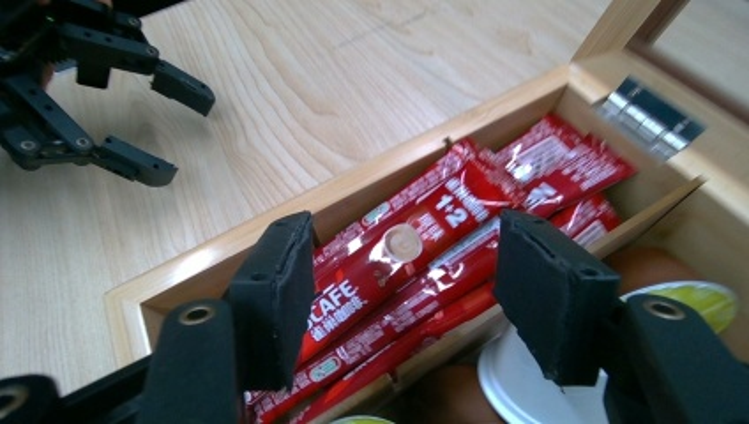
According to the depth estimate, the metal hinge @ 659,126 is 161 millimeters from the camera.
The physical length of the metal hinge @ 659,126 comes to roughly 36 millimeters.
